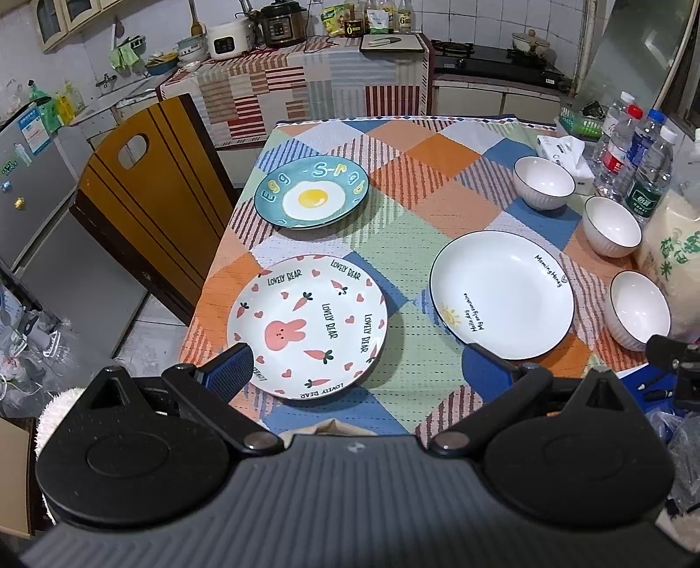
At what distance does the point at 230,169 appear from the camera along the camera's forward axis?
167.2cm

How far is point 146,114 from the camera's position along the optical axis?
1.741 ft

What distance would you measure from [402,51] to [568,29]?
3.198 feet

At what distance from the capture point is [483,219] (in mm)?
501

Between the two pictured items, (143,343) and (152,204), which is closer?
(152,204)

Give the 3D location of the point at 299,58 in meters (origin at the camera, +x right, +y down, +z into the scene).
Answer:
(-0.235, -0.920, 1.196)

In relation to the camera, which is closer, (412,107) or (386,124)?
(386,124)

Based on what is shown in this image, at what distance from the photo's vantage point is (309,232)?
51.3 cm

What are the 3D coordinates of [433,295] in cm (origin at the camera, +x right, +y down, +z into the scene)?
(9.6, 3.1, 38.5)

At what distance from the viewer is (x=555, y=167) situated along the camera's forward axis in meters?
0.494

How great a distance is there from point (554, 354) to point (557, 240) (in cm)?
20.9

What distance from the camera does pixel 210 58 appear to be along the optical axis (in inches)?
53.88

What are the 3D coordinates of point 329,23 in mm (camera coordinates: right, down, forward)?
(-129, -1286, 1351)

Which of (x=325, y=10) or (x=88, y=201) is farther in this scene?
(x=325, y=10)

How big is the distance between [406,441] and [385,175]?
571 millimetres

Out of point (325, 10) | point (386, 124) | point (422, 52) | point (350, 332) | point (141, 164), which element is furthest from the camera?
point (325, 10)

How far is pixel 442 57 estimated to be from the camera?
1.224 meters

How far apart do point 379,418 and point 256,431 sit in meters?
0.294

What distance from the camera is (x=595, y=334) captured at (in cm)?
35.1

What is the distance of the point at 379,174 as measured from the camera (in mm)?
594

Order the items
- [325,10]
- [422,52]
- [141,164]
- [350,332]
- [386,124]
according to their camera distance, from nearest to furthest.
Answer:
[350,332]
[141,164]
[386,124]
[422,52]
[325,10]

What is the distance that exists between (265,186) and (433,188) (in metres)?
0.299

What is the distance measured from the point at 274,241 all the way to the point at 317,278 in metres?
0.117
